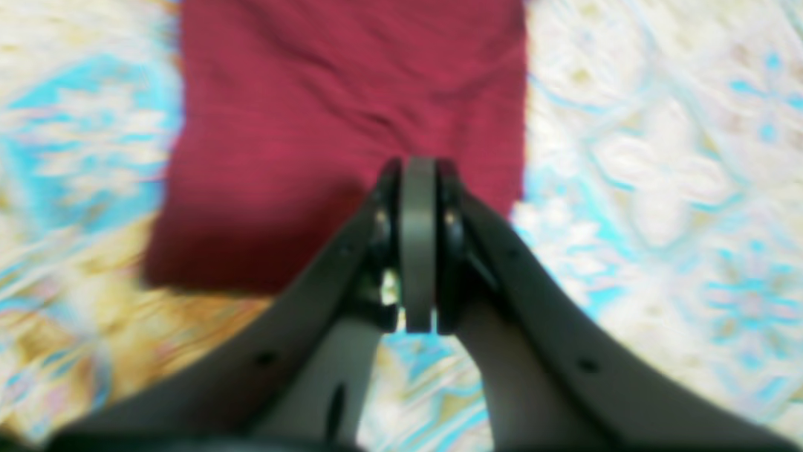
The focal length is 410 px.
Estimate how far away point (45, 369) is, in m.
0.197
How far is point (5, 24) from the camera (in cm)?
21.2
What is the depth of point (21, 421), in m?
0.193
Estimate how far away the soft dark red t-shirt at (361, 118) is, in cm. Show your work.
Physical size ~ 18.4 cm
Edges: (185, 118), (523, 118)
Size in pixels = 523 - 185 = 338 px
Depth = focal length * physical size / size in pixels = 410 * 18.4 / 338 = 22.3 cm
